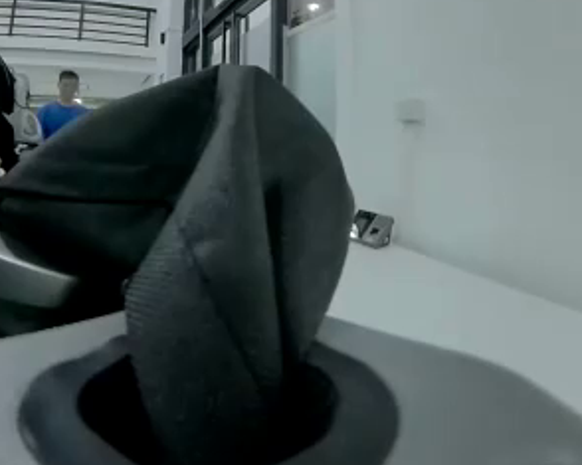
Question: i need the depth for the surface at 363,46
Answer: 122.4 centimeters.

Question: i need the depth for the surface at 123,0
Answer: 388.2 centimeters.

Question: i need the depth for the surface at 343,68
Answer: 131.2 centimeters.

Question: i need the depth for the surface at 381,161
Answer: 129.0 centimeters.

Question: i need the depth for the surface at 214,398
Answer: 7.3 centimeters.

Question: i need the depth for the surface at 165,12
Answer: 383.6 centimeters.

